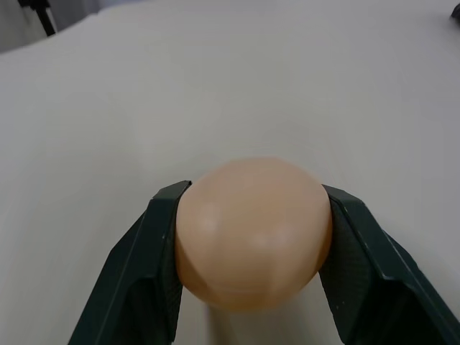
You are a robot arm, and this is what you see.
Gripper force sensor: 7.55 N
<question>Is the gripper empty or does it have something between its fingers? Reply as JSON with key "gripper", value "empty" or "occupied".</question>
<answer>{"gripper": "occupied"}</answer>
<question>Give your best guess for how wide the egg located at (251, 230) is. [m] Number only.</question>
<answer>0.040</answer>
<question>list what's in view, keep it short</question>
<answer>rounded peach-coloured object, two dark gripper fingers, pale surface, dark bits at top corners</answer>
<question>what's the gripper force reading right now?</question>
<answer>The gripper force sensor reads 7.55 N.</answer>
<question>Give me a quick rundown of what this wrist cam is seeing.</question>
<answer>A smooth, rounded, peach-coloured object sits between two dark gripper fingers. Behind it is a plain, pale surface, with small dark things partly visible at the top corners.</answer>
